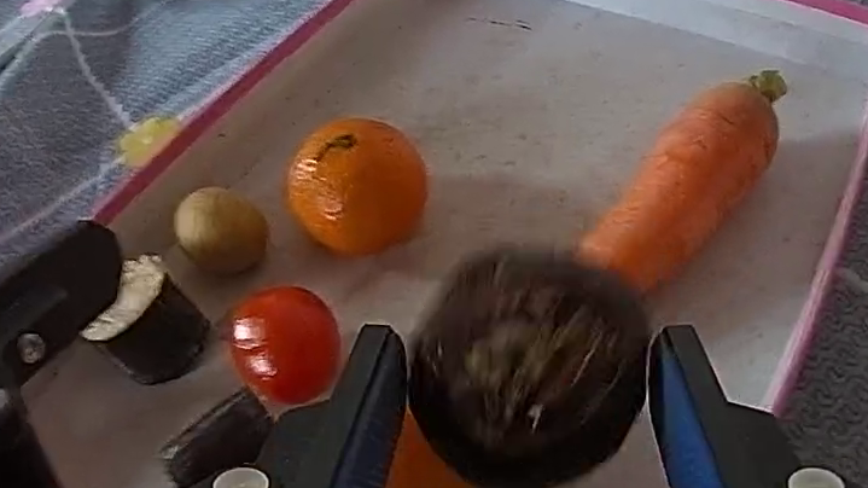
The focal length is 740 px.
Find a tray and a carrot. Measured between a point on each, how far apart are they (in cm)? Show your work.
Tray: at (531, 58), depth ≈ 27.3 cm
Carrot: at (712, 150), depth ≈ 19.5 cm
Difference across the image ≈ 5.9 cm
Depth difference = 27.3 - 19.5 = 7.8 cm
Straight-line distance = √(difference across the image² + depth difference²) = √(5.9² + 7.8²) = 9.8 cm
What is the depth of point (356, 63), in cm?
28.1
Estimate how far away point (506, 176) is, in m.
0.232
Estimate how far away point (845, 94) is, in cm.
24.3
